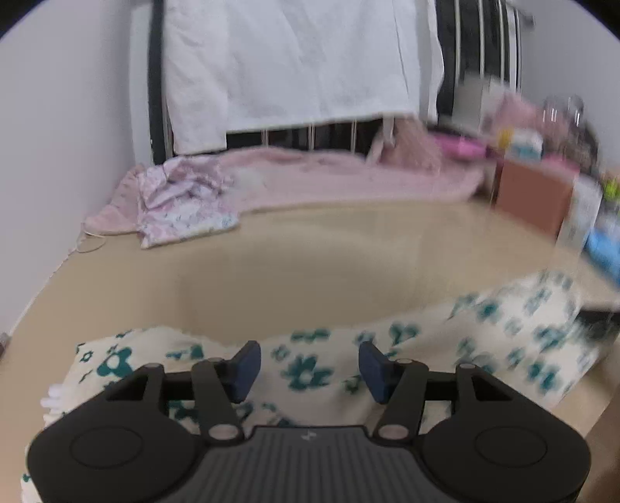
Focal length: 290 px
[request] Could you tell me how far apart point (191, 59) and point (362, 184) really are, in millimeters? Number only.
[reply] 519
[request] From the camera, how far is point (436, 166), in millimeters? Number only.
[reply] 689
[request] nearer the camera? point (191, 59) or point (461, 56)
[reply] point (191, 59)
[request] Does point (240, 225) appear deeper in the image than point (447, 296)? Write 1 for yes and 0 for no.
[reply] 1
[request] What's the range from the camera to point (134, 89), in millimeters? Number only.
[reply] 602
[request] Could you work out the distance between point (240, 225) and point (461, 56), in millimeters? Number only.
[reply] 992
